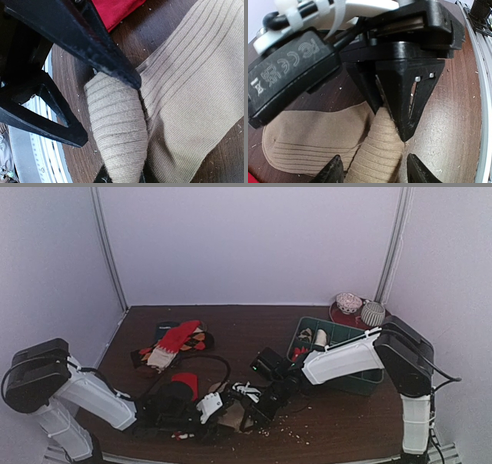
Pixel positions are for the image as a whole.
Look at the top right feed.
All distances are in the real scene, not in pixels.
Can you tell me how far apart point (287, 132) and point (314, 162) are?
57 millimetres

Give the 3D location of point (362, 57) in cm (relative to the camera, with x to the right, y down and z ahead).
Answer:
(-0.8, -2.5, 8.4)

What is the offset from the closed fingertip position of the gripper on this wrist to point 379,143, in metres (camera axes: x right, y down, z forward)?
(0.004, -0.014, 0.003)

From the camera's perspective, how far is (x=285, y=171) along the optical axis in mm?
110

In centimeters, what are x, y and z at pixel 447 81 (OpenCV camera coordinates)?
(10.7, -1.9, 16.4)

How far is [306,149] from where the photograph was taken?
0.125 metres

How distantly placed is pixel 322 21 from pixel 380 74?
0.144ft

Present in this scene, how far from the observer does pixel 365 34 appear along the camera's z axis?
7.7 centimetres

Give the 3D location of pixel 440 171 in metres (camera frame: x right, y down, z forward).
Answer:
(0.071, 0.081, 0.107)

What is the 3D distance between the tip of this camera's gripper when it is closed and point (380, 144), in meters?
0.014

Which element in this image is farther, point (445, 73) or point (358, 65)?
point (445, 73)

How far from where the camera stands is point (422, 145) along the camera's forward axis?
0.406 feet

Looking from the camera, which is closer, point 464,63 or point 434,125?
point 434,125

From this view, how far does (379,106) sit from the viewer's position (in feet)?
0.374

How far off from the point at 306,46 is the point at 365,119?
0.106 meters

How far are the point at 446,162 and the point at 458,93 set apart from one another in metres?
0.096

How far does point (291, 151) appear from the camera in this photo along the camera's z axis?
123 millimetres

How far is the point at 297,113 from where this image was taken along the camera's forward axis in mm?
150

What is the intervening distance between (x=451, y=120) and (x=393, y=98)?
0.103 m

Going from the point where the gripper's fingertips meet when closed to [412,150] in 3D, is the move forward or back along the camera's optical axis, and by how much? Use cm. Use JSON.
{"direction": "forward", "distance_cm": 2.9}

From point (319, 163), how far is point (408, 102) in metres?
0.113

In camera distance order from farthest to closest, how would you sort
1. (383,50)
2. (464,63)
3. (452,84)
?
(464,63)
(452,84)
(383,50)

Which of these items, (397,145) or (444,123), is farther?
(444,123)

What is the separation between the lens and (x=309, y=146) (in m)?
0.127

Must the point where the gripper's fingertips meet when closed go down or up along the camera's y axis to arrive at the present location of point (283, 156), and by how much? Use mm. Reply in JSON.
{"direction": "down", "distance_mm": 23}

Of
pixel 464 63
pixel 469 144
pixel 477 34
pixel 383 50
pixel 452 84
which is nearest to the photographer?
pixel 383 50

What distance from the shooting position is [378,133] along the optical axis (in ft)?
0.329
